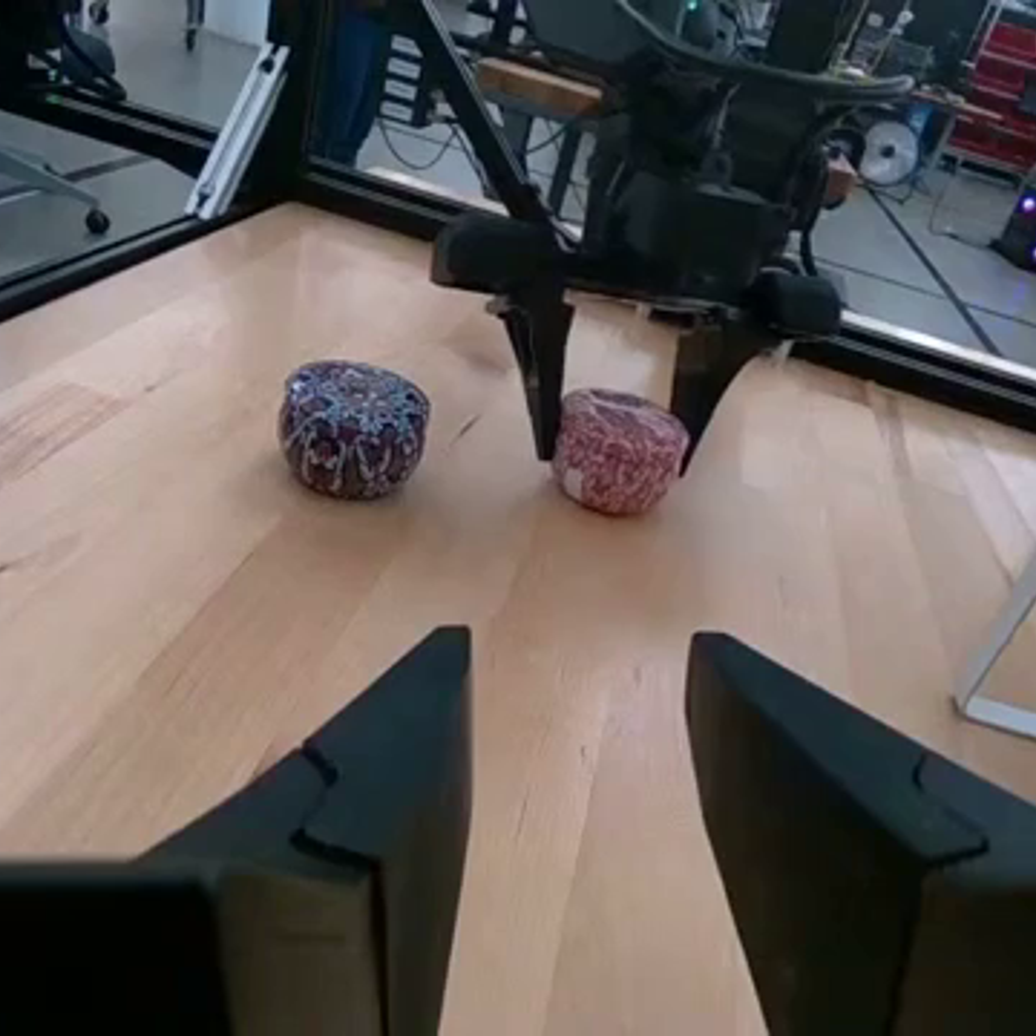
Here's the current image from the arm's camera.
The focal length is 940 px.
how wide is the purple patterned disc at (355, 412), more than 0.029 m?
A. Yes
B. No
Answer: A
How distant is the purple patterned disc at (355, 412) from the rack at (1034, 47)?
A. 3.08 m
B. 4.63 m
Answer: B
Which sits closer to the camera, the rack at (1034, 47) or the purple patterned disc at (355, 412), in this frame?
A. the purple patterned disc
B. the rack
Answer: A
